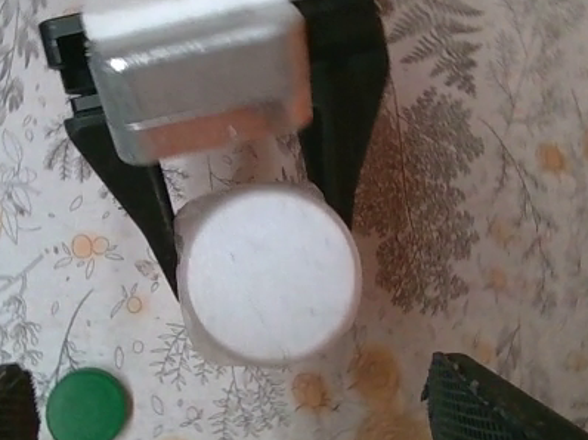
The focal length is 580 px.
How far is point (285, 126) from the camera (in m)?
0.116
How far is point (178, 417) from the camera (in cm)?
30.1
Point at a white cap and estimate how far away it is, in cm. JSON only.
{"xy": [272, 272], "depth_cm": 11.9}
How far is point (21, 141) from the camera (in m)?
0.321
